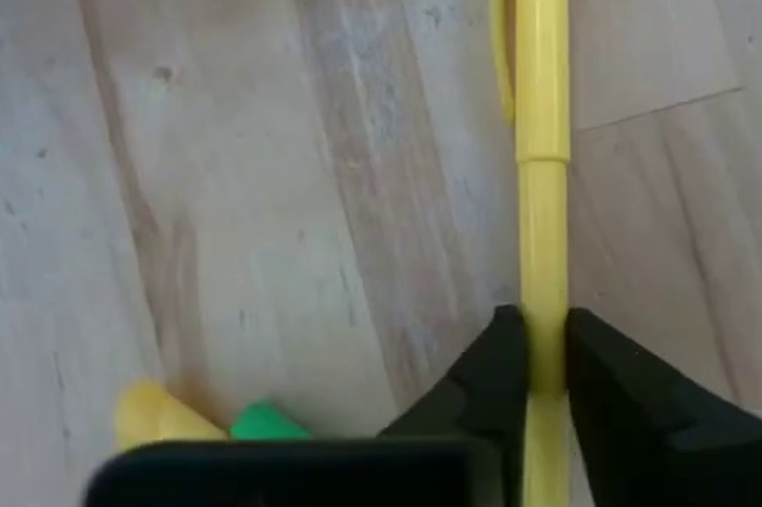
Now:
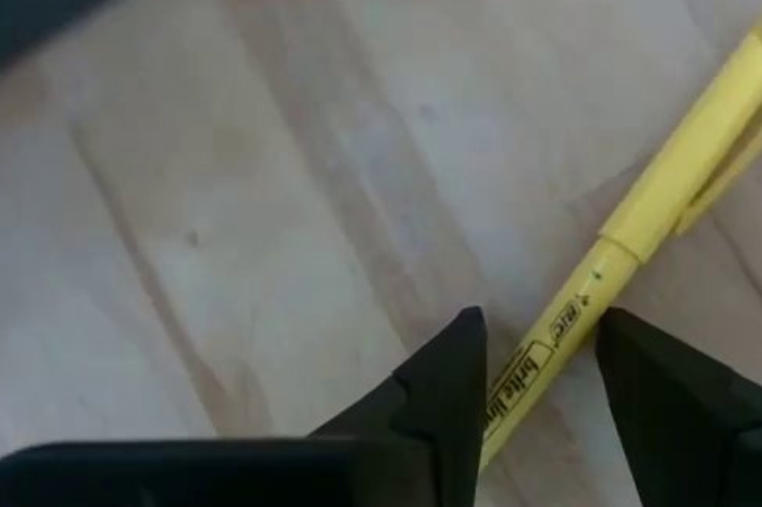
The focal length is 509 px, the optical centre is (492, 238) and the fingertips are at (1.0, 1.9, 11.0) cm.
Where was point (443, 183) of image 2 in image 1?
[429, 86]
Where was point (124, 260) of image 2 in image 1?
[90, 76]
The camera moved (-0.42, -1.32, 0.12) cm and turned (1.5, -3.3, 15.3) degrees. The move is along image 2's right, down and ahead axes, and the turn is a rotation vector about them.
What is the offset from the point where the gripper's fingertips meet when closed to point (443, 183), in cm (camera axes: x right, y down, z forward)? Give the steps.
Same point in image 1: (429, 86)
Lens distortion: small
Without the rotation = (429, 86) rotated by (-1.5, 3.3, -15.3) degrees = (423, 119)
Shift in y = 119 − 183 = -64 px
Pixels from centre = 119 − 238 = -119 px
Depth = (focal length × move down − pixels from centre × move ahead) / shift = (509 × (-1.32) − (-119) × 0.12) / (-64) = (-671.88 − (-14.28)) / (-64) = -657.6 / (-64) = 10.3 cm
Right of the camera = (x − centre x) × depth / focal length = (443 − 492) × 10.3 / 509 = -1.0 cm
Down from the camera = (y − centre y) × depth / focal length = (183 − 238) × 10.3 / 509 = -1.1 cm
Offset = (right, down, depth) − fingertips = (-1.0, -1.1, 10.3) − (1.0, 1.9, 11.0) = (-2.0, -3.0, -0.7) cm
Would the fingertips close on that exact spot? no
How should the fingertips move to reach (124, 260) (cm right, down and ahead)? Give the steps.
Same point in image 1: (90, 76)
Lens distortion: small
Without the rotation = (90, 76) rotated by (-1.5, 3.3, -15.3) degrees = (112, 199)
Shift in y = 199 − 260 = -61 px
Pixels from centre = 199 − 238 = -39 px
Depth = (focal length × move down − pixels from centre × move ahead) / shift = (509 × (-1.32) − (-39) × 0.12) / (-61) = (-671.88 − (-4.68)) / (-61) = -667.2 / (-61) = 10.9 cm
Right of the camera = (x − centre x) × depth / focal length = (124 − 492) × 10.9 / 509 = -7.9 cm
Down from the camera = (y − centre y) × depth / focal length = (260 − 238) × 10.9 / 509 = 0.5 cm
Offset = (right, down, depth) − fingertips = (-7.9, 0.5, 10.9) − (1.0, 1.9, 11.0) = (-8.9, -1.4, -0.1) cm
Would the fingertips close on that exact spot? no
